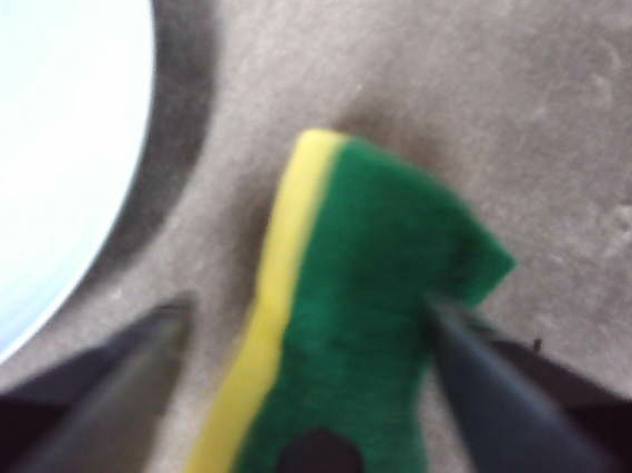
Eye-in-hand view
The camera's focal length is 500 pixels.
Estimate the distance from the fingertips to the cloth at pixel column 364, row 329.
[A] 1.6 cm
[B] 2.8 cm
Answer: [A] 1.6 cm
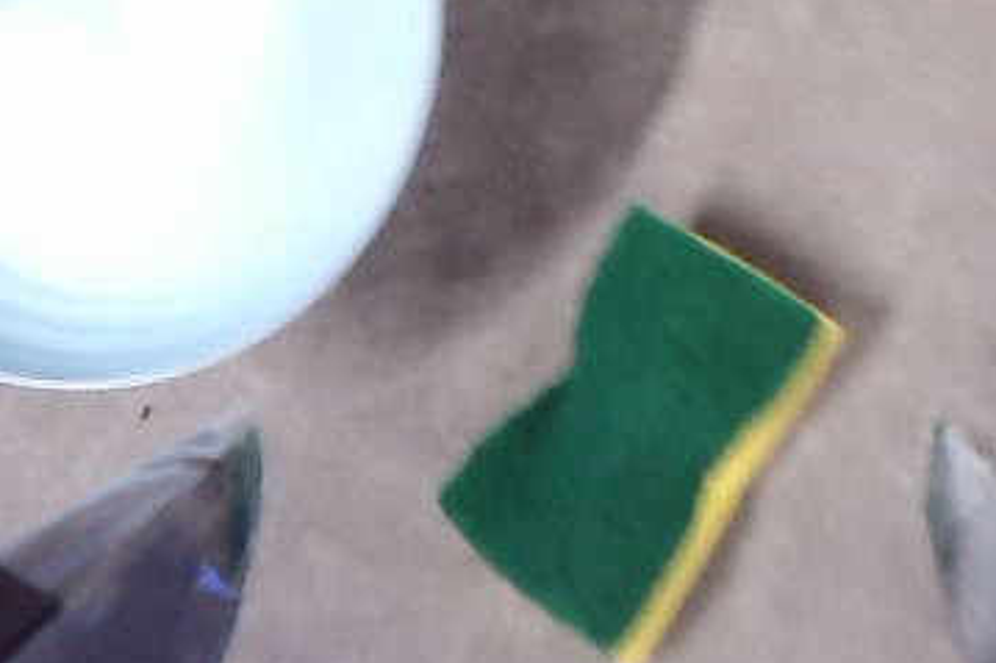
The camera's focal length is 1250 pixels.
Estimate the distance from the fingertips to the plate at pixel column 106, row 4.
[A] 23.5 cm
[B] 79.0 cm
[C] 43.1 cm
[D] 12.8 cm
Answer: [A] 23.5 cm
